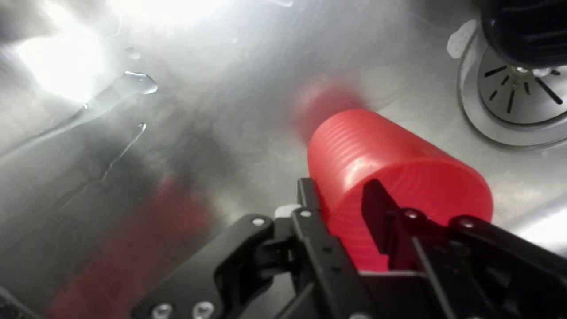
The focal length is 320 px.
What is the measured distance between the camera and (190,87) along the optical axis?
0.733 feet

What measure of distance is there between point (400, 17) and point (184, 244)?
0.726 feet

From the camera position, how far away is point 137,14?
0.659 ft

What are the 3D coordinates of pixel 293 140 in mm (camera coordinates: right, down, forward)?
(8, -15, 245)

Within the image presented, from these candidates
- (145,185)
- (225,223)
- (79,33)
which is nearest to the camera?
(79,33)

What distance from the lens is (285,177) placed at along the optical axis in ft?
0.854

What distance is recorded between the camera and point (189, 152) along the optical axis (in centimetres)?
24.7

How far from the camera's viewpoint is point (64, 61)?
20.6 centimetres

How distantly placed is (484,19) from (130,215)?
0.241 metres

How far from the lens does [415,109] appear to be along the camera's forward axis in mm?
233

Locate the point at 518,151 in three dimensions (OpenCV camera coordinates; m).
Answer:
(0.179, -0.007, 0.248)

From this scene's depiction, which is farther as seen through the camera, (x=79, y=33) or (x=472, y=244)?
(x=79, y=33)

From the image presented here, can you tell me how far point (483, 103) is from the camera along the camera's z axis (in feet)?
0.750

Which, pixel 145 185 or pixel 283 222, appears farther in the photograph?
pixel 145 185

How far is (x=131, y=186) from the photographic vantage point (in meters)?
0.229

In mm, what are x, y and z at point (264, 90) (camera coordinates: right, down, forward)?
(-13, -49, 226)

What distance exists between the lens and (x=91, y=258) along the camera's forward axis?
6.92 inches

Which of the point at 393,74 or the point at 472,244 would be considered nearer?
the point at 472,244

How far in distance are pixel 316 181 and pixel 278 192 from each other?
9.2 centimetres

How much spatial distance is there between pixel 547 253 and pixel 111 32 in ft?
0.800

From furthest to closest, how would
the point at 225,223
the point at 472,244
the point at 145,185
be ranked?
the point at 225,223 → the point at 145,185 → the point at 472,244

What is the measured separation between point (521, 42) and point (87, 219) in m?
0.262

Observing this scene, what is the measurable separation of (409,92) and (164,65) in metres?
0.169
